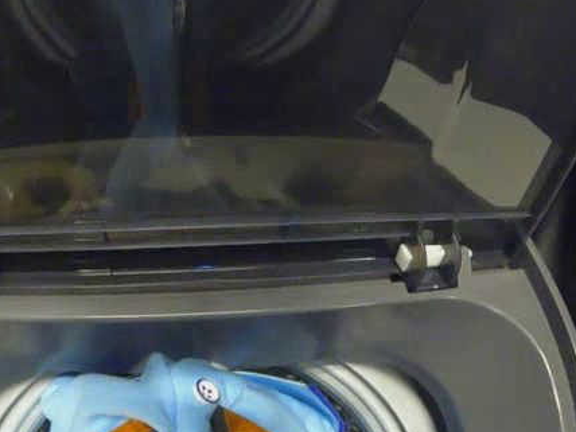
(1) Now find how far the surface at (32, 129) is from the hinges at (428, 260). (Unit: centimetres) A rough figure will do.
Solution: 17
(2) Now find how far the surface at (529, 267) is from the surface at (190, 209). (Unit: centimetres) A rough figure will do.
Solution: 18
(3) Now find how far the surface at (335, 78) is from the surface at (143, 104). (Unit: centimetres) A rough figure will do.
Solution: 6
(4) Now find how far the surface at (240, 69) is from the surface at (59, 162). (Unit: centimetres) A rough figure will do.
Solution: 7
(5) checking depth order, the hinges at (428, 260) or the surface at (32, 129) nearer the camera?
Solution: surface at (32, 129)
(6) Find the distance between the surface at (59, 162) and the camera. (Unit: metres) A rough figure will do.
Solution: 0.14
